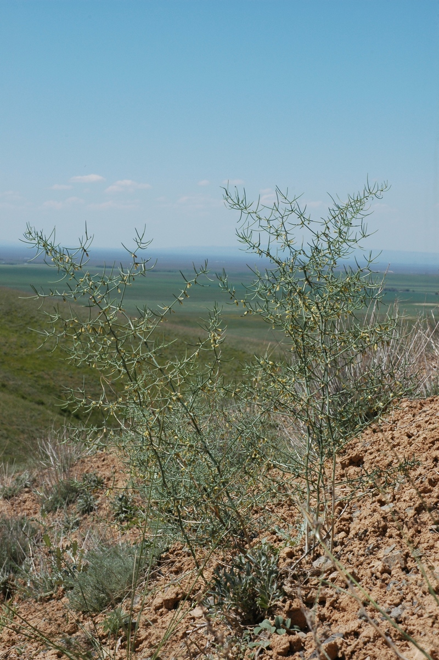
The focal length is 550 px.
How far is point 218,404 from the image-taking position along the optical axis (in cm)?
441

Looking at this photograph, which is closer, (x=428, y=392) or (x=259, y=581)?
(x=259, y=581)

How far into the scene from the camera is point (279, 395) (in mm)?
3109

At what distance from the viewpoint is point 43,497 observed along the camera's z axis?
5957mm

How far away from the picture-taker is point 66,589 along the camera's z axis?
3.98 meters

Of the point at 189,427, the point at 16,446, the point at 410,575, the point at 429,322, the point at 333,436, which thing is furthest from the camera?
the point at 16,446

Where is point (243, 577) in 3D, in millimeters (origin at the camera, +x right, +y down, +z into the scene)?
(122, 1239, 2762)

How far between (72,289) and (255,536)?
185cm

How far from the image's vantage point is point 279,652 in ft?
7.77

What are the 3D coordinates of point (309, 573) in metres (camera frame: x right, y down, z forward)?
(0.46, 1.23, 2.79)

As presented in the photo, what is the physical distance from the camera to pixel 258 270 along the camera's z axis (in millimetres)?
3162

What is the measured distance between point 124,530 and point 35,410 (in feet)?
29.2

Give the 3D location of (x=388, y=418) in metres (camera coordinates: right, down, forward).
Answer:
(1.26, 0.66, 4.13)

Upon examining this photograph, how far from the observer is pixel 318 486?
9.16 feet

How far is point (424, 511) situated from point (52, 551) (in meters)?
2.87

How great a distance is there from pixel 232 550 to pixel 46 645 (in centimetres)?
118

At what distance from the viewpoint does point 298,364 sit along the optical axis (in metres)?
3.01

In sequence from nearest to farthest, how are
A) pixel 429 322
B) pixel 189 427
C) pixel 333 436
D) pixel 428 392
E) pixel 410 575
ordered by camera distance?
pixel 410 575 → pixel 333 436 → pixel 189 427 → pixel 428 392 → pixel 429 322

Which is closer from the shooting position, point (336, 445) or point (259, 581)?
point (259, 581)

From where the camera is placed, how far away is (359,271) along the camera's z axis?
3.06m

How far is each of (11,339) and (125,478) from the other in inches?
424

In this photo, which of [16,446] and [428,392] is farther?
[16,446]

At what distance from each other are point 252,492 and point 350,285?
1430 millimetres
